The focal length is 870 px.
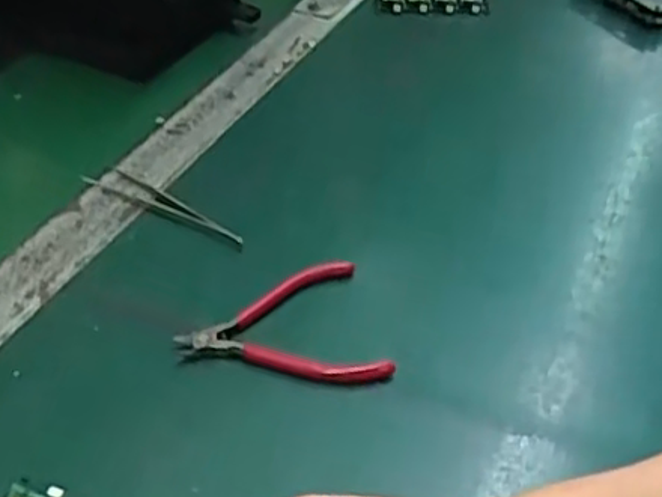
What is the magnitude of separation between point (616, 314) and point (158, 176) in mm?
327

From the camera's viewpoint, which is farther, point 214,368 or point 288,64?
point 288,64

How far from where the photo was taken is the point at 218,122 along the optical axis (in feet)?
2.24

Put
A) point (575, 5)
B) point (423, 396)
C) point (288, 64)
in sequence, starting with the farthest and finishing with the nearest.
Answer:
1. point (575, 5)
2. point (288, 64)
3. point (423, 396)

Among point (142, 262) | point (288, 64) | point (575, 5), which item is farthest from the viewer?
point (575, 5)

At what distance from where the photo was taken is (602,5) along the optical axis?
0.84 m

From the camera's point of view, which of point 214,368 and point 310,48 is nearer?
point 214,368

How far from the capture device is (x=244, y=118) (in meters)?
0.68

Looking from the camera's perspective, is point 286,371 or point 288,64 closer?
point 286,371

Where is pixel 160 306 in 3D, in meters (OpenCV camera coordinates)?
(-0.101, 0.035, 0.527)

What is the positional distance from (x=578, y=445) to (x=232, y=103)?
15.84 inches

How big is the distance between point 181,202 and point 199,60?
0.24 meters

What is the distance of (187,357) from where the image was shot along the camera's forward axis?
19.02 inches

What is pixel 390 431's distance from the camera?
0.45 metres

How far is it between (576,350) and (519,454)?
8.6 centimetres

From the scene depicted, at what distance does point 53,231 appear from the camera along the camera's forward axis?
1.882ft

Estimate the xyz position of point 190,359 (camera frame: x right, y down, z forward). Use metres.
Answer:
(-0.077, 0.061, 0.483)

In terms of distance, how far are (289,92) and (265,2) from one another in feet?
0.72

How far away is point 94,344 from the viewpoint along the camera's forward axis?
1.630ft

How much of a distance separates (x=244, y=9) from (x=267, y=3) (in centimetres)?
9.1

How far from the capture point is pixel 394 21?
82.5cm

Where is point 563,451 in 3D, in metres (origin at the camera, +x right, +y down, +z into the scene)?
(0.117, 0.102, 0.425)

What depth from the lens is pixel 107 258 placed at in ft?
1.81
